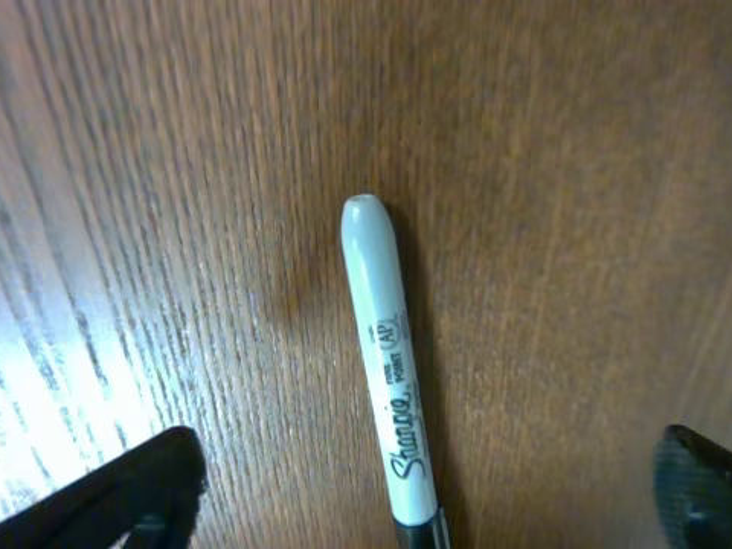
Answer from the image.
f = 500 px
| lateral move to align with the marker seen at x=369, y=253 | 0.013 meters to the left |
| wrist frame vert delta from the tool axis to the marker | 0.030 meters up |
| the marker forward distance from tips along the gripper's axis | 0.025 meters |
